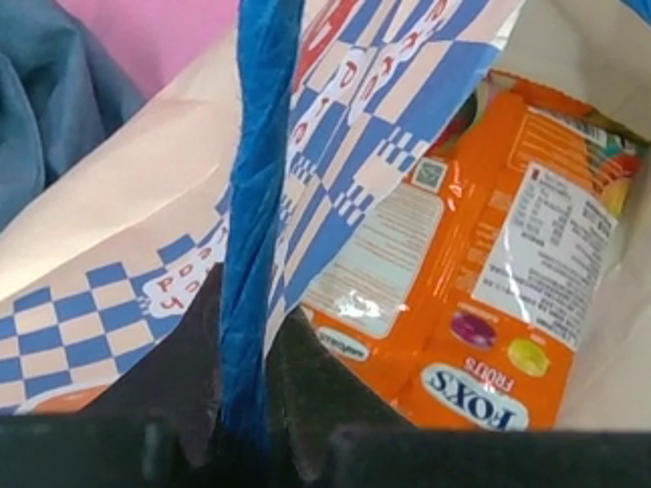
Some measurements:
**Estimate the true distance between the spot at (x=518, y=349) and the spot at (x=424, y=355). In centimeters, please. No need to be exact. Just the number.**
4

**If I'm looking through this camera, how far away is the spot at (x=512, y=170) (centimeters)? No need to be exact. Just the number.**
32

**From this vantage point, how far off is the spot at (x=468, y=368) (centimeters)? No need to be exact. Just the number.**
31

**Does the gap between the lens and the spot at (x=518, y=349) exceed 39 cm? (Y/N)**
N

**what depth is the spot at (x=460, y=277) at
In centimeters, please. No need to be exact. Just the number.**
32

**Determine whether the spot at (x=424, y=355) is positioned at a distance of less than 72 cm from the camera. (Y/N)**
Y

